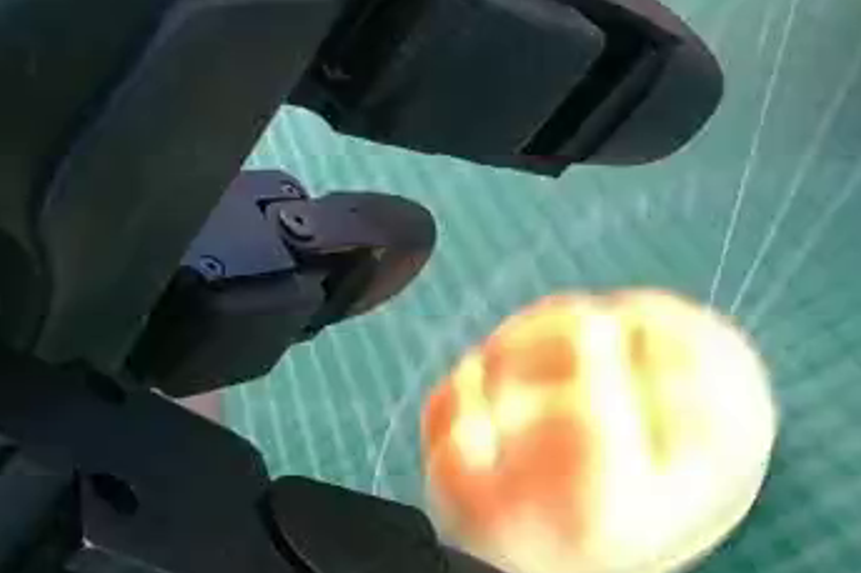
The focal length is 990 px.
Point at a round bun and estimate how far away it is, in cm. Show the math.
Pixel: (601, 446)
Edge pixels: (500, 325), (700, 559)
Size in the image = sqrt((700 - 500)^2 + (559 - 325)^2) = 308 px
Actual size: about 6.8 cm
Distance = focal length * actual size / size in the image = 990 * 6.8 / 308 = 21.9 cm
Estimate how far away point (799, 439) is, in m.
0.225
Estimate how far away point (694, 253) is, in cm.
27.5
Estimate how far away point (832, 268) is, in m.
0.247
